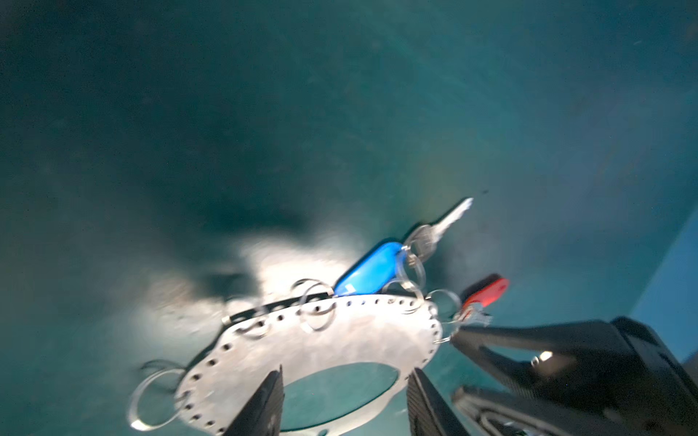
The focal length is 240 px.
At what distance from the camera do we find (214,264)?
102 mm

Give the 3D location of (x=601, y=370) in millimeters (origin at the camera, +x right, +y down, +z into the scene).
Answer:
(139, 64, 131)

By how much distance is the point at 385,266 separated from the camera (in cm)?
14.1

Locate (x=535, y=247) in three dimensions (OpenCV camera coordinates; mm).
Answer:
(161, 5, 205)

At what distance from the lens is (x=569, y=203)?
0.662 ft

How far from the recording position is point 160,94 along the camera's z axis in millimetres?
76

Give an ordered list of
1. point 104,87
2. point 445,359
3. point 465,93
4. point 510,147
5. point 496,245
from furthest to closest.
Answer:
point 445,359 → point 496,245 → point 510,147 → point 465,93 → point 104,87

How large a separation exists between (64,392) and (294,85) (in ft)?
0.468

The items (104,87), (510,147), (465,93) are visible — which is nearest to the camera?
(104,87)

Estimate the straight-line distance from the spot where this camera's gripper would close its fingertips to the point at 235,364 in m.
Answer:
0.062

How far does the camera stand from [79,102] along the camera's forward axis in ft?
0.229

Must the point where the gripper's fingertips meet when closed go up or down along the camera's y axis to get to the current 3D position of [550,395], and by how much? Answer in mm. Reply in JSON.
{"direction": "down", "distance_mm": 29}

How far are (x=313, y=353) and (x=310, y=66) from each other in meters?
0.133

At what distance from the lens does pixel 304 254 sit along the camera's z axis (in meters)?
0.117

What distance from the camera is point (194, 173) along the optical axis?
8.7cm

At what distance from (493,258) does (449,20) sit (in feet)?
0.478

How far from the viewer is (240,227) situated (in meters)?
0.101

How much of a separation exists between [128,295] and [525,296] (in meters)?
0.290

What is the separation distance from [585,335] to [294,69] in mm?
195

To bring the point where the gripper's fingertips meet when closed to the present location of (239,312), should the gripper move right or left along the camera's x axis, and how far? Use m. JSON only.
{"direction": "left", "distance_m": 0.048}

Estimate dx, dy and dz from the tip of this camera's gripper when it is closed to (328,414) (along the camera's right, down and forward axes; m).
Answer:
(-0.010, 0.061, 0.076)

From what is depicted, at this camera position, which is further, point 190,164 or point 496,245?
point 496,245

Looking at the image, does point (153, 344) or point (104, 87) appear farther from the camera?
point (153, 344)

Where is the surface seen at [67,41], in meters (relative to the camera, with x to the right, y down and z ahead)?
(-0.073, -0.050, 0.065)

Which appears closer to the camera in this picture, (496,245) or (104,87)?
(104,87)

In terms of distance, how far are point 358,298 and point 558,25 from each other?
0.174m

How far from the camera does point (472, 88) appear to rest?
0.403 ft
